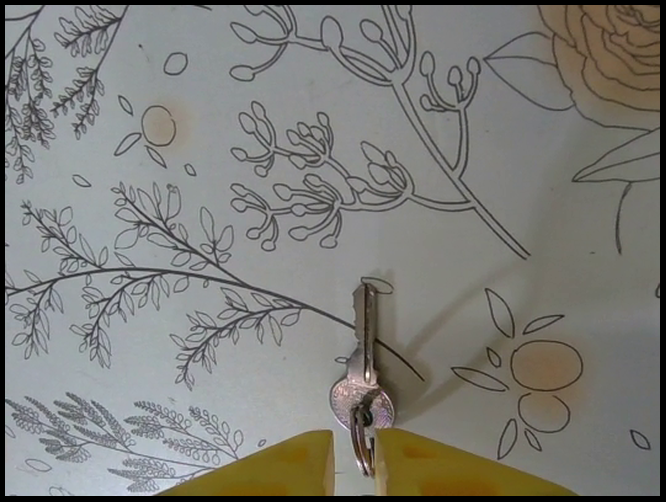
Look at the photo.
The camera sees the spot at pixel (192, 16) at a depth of 9.8 centimeters.
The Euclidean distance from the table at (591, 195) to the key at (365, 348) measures 5.3 centimeters.
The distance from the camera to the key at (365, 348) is 10.2 centimeters.
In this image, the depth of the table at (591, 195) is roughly 7.9 centimeters.
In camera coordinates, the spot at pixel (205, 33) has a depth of 9.8 centimeters.
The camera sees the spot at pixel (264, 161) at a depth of 10.0 centimeters.
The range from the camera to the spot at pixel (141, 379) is 12.9 centimeters.
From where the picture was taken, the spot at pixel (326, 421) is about 11.0 centimeters away.
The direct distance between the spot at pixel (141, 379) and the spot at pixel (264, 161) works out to 7.1 centimeters.
